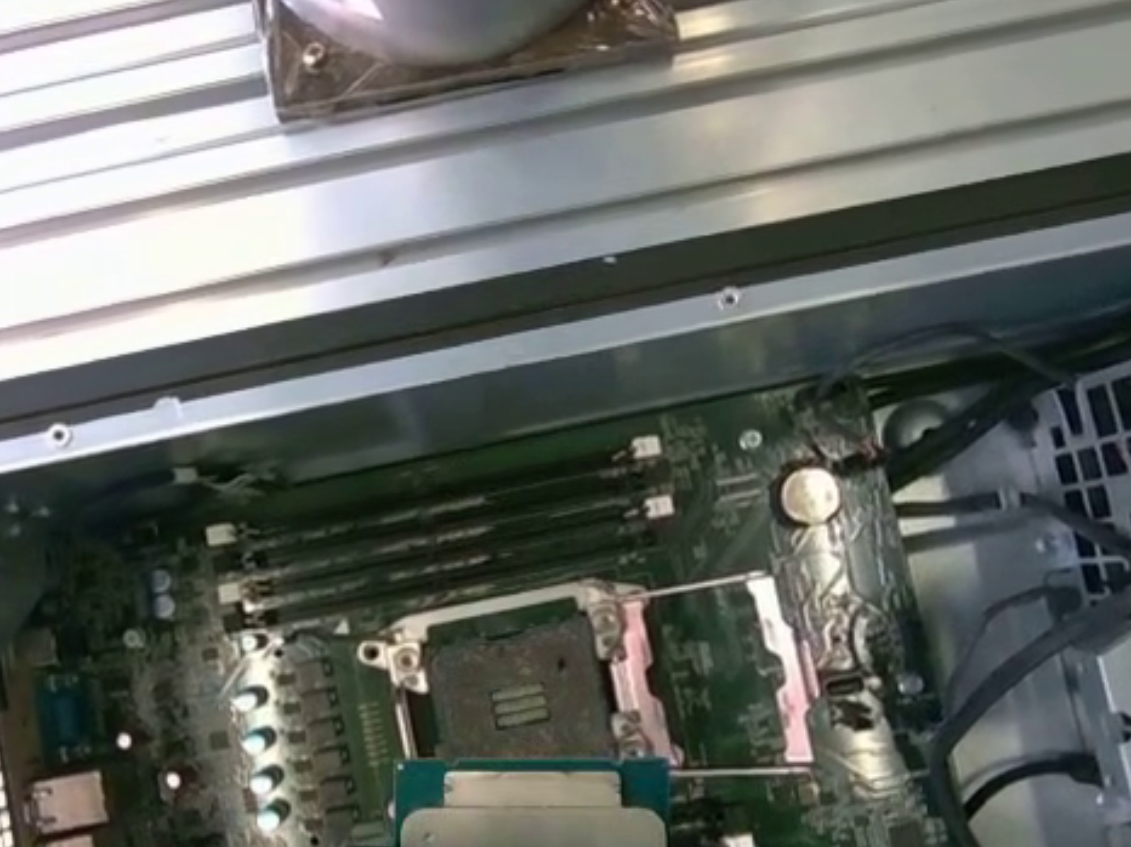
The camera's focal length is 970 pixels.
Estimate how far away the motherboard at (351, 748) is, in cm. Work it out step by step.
True size ~ 29.9 cm
Endpoints: (36, 788), (924, 678)
Size in the image = sqrt((924 - 36)**2 + (788 - 678)**2) = 895 px
Depth = focal length * true size / size in the image = 970 * 29.9 / 895 = 32.4 cm
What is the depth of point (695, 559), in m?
0.337
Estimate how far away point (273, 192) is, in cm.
37.3
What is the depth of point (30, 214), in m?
0.373
